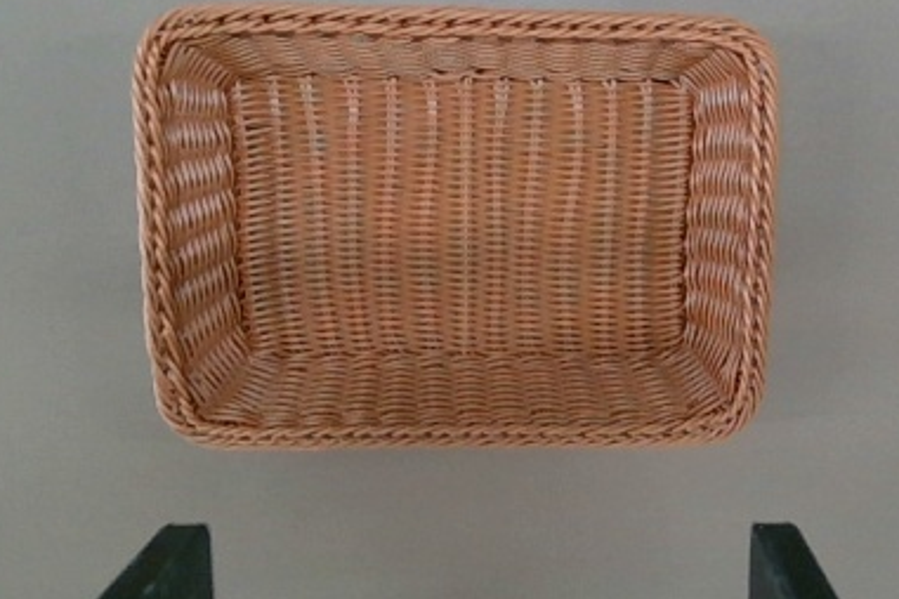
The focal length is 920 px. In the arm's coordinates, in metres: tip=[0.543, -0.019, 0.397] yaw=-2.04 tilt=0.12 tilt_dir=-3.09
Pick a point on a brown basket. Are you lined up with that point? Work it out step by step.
Brown basket: pixel (746, 215)
Going straight down, the gripper lands at: (484, 179)
Error right in the picture ≈ 0.147 m
Error up in the picture ≈ -0.016 m
Picture right, in the arm's axes = (cos(yaw), sin(yaw)) = (cos(-2.04), sin(-2.04)) = (-0.452, -0.892)
Picture up, in the arm's axes = (-sin(yaw), cos(yaw)) = (0.892, -0.452)
Move = error right × picture right + error up × picture up = 0.147 × (-0.452, -0.892) + (-0.016) × (0.892, -0.452) = (-0.081, -0.124) m
New position = tip + move = (0.543, -0.019) + (-0.081, -0.124) = (0.462, -0.143) m
Length of the move = √((-0.081)² + (-0.124)²) = 0.148 m
Lined up (within 0.02 m)? 0.148 ≥ 0.02, so no
